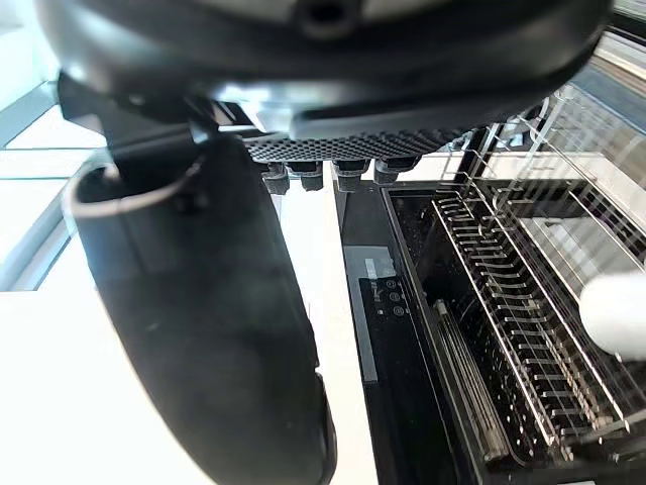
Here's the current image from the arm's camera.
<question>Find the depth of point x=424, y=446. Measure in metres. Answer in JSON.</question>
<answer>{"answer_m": 0.332}</answer>
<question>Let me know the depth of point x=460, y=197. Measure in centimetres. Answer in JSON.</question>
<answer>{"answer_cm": 64.7}</answer>
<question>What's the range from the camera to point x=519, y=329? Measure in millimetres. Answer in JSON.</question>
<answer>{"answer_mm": 443}</answer>
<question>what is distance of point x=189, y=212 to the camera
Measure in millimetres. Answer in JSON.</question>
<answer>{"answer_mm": 51}</answer>
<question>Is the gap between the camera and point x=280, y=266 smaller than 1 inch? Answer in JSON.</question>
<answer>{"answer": false}</answer>
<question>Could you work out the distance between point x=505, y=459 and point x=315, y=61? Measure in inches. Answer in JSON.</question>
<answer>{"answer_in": 17.3}</answer>
